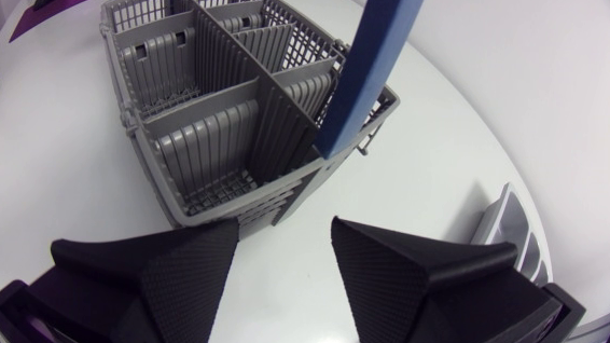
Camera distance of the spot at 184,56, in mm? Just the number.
178

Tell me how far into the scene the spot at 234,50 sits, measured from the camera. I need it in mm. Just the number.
140

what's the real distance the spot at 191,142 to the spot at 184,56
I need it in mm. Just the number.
109

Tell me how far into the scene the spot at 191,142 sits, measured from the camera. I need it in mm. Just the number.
123

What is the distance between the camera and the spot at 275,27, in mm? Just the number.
164

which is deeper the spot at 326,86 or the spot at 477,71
spot at 477,71

